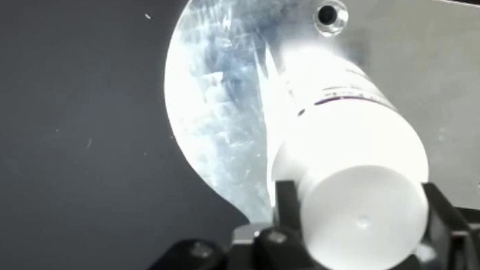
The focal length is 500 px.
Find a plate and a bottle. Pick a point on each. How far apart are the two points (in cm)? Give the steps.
Plate: pixel (407, 78), depth ≈ 23.6 cm
Bottle: pixel (352, 126), depth ≈ 16.2 cm
Gap across the image ≈ 4.7 cm
Depth gap = 23.6 - 16.2 = 7.4 cm
Total distance = √(gap across the image² + depth gap²) = √(4.7² + 7.4²) = 8.8 cm
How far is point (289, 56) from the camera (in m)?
0.230
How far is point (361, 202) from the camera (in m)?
0.156
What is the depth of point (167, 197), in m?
0.279
